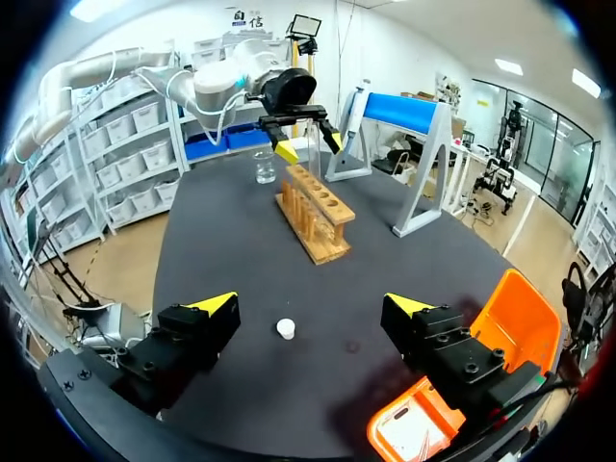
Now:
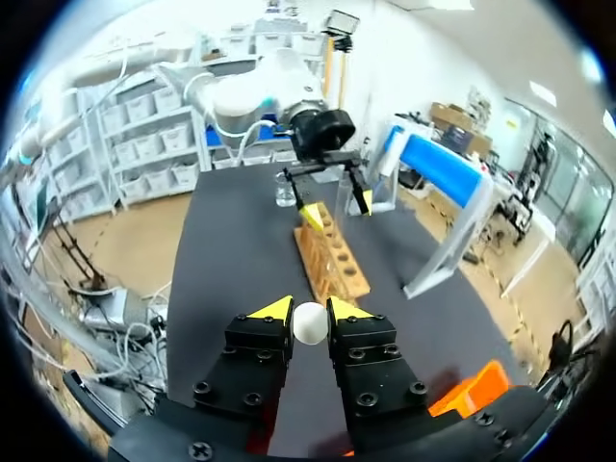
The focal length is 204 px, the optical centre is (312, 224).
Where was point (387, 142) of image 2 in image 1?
[351, 106]
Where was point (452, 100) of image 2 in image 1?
[420, 88]
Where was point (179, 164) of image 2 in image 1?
[161, 182]
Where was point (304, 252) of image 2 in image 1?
[287, 211]
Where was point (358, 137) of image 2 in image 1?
hidden
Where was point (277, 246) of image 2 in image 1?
[261, 212]
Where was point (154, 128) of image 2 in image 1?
[135, 149]
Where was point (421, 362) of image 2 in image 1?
[430, 294]
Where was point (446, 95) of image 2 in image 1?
[413, 85]
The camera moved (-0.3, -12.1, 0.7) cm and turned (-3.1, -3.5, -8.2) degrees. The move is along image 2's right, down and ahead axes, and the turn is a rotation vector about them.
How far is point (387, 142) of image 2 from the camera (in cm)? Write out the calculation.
Match in image 1: (351, 106)
Lens distortion: too large to triangulate
Estimated depth ≈ 44.2 cm
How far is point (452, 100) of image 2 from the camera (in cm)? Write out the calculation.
Match in image 1: (420, 88)
Lens distortion: too large to triangulate
Estimated depth ≈ 248.1 cm
